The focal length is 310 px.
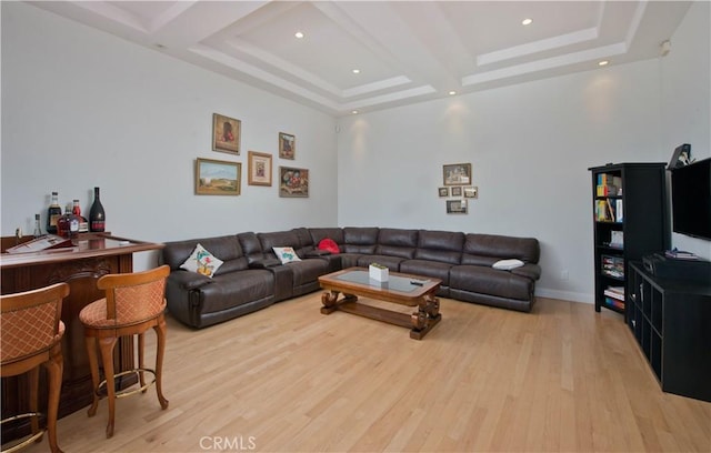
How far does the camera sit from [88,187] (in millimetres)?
3137

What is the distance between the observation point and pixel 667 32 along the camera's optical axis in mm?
3129

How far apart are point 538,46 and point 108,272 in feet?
16.2

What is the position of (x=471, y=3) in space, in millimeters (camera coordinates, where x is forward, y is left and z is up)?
(3006, -1111, 2131)

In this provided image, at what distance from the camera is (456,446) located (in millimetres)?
1694

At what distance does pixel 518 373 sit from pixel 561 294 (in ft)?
8.14

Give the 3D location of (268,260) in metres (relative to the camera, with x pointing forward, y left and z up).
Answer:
(4.48, 1.24, -0.48)

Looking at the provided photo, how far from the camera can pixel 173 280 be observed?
3426 millimetres

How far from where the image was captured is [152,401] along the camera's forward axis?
2104 millimetres

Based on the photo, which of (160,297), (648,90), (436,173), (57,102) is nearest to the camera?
(160,297)

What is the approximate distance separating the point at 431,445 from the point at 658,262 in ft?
7.55

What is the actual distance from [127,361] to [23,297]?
1059mm

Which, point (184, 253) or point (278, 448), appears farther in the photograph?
point (184, 253)

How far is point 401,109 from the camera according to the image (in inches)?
222

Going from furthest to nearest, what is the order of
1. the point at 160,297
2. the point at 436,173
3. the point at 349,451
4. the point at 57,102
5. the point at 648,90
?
1. the point at 436,173
2. the point at 648,90
3. the point at 57,102
4. the point at 160,297
5. the point at 349,451

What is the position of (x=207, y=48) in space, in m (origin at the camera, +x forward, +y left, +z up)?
(3.76, 1.77, 2.13)

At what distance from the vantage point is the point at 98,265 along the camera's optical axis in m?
2.07

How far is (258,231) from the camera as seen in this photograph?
4918 mm

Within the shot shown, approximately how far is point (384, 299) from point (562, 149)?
10.7ft

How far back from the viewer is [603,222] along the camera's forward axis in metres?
3.62

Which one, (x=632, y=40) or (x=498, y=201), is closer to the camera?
(x=632, y=40)

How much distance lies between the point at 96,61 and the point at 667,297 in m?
5.26
